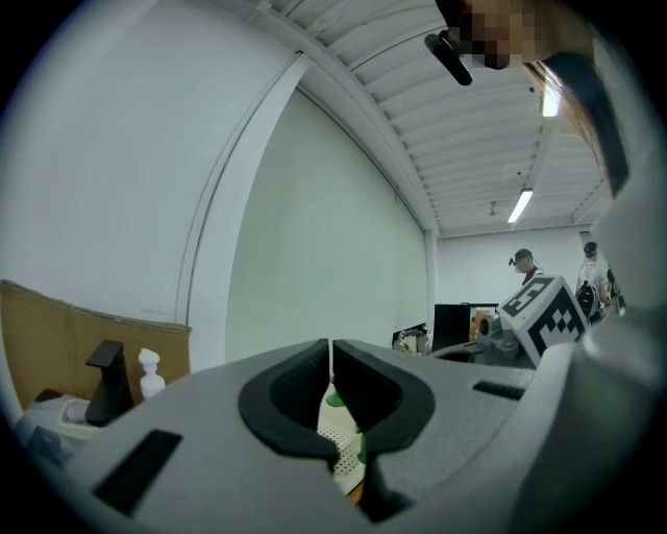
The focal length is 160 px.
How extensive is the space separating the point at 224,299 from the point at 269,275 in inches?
12.57

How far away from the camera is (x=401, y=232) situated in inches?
84.12

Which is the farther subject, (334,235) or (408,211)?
(408,211)

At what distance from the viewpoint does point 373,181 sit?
159.3 cm

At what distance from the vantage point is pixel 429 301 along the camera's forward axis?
10.153ft

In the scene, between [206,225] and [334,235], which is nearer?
[206,225]

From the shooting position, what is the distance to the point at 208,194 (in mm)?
348

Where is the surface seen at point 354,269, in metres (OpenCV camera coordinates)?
(0.164, 0.042, 1.177)

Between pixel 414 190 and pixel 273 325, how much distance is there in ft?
8.740

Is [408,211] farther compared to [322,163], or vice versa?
[408,211]

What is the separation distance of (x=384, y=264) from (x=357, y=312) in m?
0.648

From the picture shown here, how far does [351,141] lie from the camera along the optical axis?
1.344 m

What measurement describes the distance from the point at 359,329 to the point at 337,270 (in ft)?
1.724

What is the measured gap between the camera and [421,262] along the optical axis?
301.0 centimetres

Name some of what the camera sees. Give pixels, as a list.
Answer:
- basket (338, 444)

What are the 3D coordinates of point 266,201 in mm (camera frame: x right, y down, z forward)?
(-314, -292, 675)

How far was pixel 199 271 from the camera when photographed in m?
0.315

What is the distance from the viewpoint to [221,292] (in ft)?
1.152
